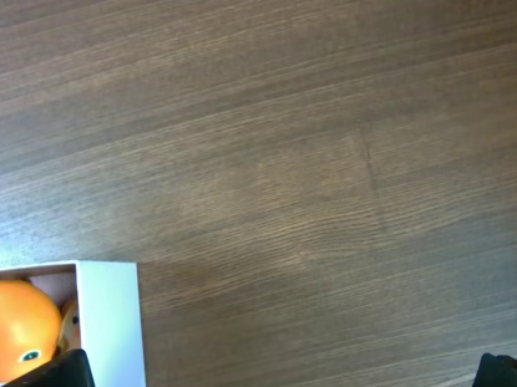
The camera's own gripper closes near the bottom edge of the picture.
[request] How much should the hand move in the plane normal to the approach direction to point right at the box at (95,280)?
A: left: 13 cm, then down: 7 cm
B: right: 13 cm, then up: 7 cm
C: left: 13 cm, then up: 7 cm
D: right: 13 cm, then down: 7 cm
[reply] A: left: 13 cm, then down: 7 cm
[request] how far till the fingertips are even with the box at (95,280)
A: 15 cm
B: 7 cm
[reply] A: 15 cm
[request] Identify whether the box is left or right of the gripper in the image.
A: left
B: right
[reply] A: left
